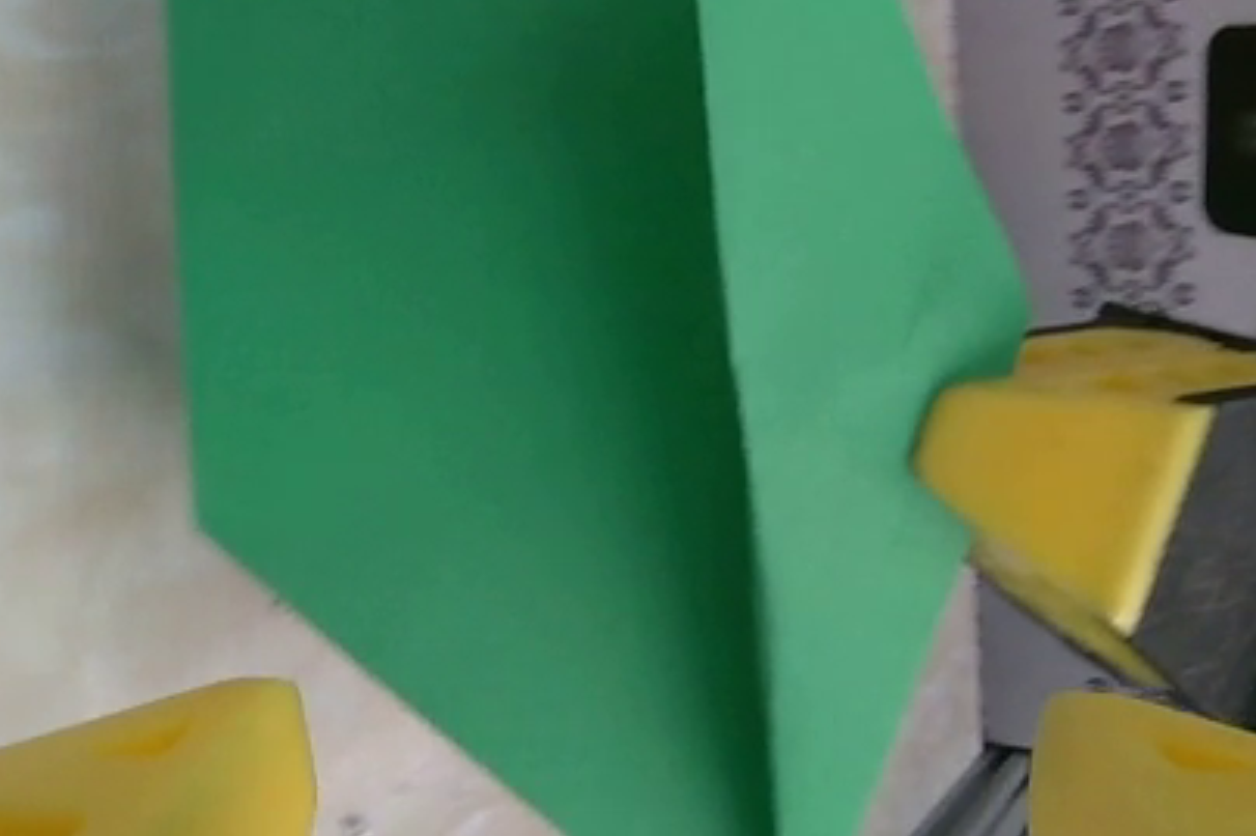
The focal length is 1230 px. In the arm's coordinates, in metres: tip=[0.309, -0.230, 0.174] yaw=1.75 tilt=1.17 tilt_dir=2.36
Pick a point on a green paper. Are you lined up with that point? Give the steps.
Green paper: at (598, 256)
Where the gripper would land if lowered straight down: left of the picture
Offset right in the picture ≈ 0.067 m
Offset up in the picture ≈ 0.050 m
Picture right, in the arm's axes = (cos(yaw), sin(yaw)) = (cos(1.75), sin(1.75)) = (-0.178, 0.984)
Picture up, in the arm's axes = (-sin(yaw), cos(yaw)) = (-0.984, -0.178)
Move = offset right × picture right + offset up × picture up = 0.067 × (-0.178, 0.984) + 0.050 × (-0.984, -0.178) = (-0.061, 0.057) m
Target = tip + move = (0.309, -0.230) + (-0.061, 0.057) = (0.248, -0.173) m
Distance to move = √((-0.061)² + 0.057²) = 0.083 m
Lined up (within 0.02 m)? 0.083 ≥ 0.02, so no
